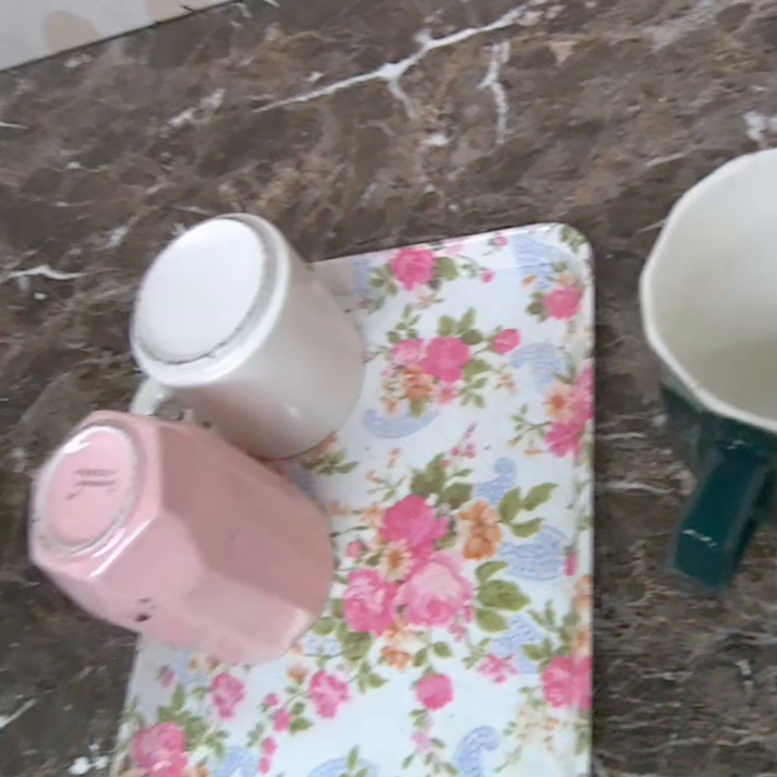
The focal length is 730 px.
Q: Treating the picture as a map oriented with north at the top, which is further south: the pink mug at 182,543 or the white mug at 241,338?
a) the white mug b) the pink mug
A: b
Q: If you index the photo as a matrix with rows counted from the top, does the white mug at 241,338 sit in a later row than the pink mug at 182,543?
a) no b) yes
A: a
